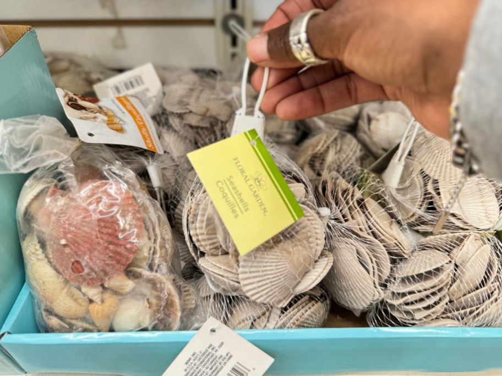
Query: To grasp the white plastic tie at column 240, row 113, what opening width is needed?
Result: approx. 1.1 cm
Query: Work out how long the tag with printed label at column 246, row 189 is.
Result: approx. 4.8 cm
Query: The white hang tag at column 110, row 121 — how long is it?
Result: approx. 5.5 cm
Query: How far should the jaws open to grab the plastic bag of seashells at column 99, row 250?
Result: approx. 9.5 cm
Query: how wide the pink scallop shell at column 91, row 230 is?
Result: approx. 5.1 cm
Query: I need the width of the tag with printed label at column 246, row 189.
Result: approx. 3.2 cm
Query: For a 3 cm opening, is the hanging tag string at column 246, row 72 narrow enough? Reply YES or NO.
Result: YES
